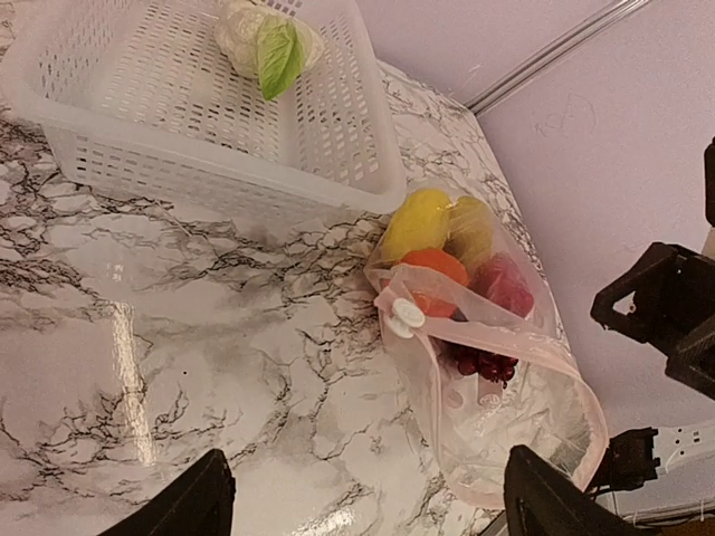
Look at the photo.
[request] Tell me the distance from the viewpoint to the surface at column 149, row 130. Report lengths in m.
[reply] Approximately 0.146 m
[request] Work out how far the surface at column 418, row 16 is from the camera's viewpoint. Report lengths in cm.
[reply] Approximately 53.6 cm
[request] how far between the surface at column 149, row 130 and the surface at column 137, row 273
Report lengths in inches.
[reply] Approximately 4.3 in
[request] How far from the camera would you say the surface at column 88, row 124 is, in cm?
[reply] Approximately 12.6 cm
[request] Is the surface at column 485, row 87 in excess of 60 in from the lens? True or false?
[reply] False
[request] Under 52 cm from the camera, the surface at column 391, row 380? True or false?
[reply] True
